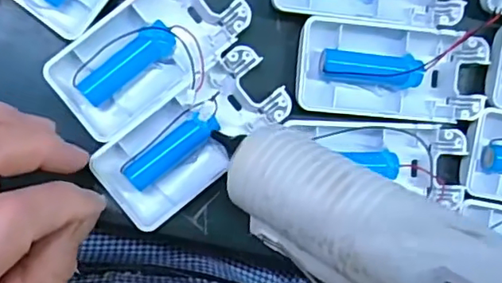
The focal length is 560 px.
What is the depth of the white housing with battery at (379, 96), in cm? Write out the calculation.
Opposite edges: (299, 46), (489, 64)
Real size ≈ 9.4 cm
Size in pixels = √((489 − 299)² + (64 − 46)²) = 191 px
Distance = focal length × real size ÷ size in pixels = 560 × 9.4 ÷ 191 = 27.6 cm
